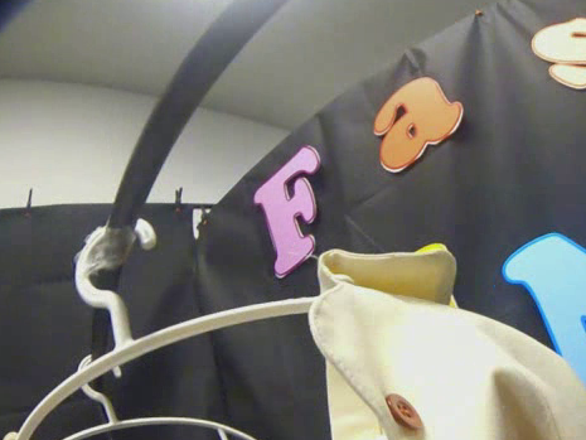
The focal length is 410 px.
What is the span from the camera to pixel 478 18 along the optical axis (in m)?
0.874

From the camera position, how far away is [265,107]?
3046mm

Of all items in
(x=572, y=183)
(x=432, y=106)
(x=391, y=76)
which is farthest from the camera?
(x=391, y=76)

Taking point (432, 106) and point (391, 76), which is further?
point (391, 76)

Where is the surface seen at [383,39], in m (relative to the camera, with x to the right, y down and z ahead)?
(0.433, -1.389, 2.478)

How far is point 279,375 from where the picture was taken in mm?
1002

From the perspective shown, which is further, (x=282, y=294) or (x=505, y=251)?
(x=282, y=294)

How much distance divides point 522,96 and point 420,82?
287 millimetres

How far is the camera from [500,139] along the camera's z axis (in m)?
0.684

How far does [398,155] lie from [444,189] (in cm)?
16.7

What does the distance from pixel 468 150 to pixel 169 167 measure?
2106 millimetres

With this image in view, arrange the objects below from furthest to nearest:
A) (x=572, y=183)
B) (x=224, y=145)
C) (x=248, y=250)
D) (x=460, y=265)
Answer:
(x=224, y=145)
(x=248, y=250)
(x=460, y=265)
(x=572, y=183)

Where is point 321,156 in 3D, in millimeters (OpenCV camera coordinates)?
(67, -186, 1072)

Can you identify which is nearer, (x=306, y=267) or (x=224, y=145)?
(x=306, y=267)

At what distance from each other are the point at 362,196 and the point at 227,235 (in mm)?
535

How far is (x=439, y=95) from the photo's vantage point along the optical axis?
0.849 meters

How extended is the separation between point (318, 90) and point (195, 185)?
1193mm

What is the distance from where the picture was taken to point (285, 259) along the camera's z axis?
108.1 centimetres

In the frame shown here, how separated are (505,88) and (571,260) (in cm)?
44.3

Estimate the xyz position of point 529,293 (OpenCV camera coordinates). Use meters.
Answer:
(0.374, 0.128, 0.549)

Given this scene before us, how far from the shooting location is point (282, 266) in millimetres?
1084

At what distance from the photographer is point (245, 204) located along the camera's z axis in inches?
50.78

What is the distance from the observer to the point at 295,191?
1105 mm
